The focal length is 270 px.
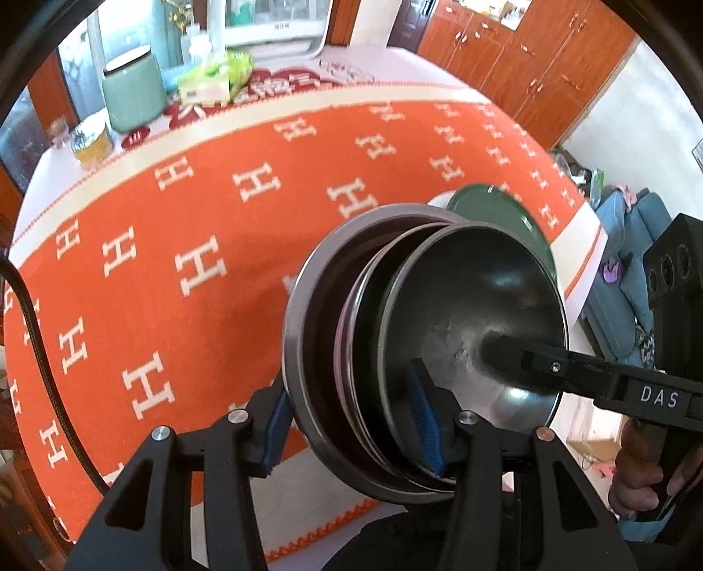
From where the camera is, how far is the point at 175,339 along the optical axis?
162 millimetres

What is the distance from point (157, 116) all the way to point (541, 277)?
0.536 meters

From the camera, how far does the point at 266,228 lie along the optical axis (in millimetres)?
216

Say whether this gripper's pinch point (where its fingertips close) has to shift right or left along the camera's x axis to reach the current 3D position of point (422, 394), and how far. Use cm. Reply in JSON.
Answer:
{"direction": "right", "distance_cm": 2.5}

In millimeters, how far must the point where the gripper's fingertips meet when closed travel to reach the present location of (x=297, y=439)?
68

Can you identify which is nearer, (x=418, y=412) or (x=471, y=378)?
(x=418, y=412)

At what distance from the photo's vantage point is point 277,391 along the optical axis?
93 millimetres

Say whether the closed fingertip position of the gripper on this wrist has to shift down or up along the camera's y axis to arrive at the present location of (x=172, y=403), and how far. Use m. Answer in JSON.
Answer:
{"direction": "down", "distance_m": 0.036}

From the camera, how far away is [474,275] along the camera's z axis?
0.447 feet

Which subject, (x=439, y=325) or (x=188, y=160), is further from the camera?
(x=188, y=160)

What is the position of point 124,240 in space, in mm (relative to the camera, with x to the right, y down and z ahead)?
(-211, -54, 184)

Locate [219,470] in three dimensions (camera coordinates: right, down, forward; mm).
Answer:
(-32, 42, 51)

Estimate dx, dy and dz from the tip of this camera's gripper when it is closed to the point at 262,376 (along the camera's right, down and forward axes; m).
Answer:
(-0.057, 0.016, 0.035)

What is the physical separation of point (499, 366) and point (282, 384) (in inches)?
4.45

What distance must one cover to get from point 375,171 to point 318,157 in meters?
0.066

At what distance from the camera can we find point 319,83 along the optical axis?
1.261 ft

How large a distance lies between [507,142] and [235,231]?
21.72 inches

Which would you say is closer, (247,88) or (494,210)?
(494,210)

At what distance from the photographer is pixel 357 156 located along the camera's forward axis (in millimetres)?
283

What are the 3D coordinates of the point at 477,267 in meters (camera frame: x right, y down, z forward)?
(0.069, -0.017, 0.135)

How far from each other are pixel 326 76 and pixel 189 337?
53.7cm

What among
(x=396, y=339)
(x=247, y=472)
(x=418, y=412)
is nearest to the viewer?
(x=247, y=472)

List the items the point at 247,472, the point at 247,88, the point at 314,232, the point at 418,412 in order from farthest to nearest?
the point at 247,88 > the point at 314,232 > the point at 418,412 > the point at 247,472

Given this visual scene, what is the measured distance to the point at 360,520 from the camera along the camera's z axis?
150mm

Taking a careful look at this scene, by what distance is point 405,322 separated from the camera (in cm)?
12.7

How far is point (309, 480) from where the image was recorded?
0.465 ft

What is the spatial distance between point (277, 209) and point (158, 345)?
15.2 cm
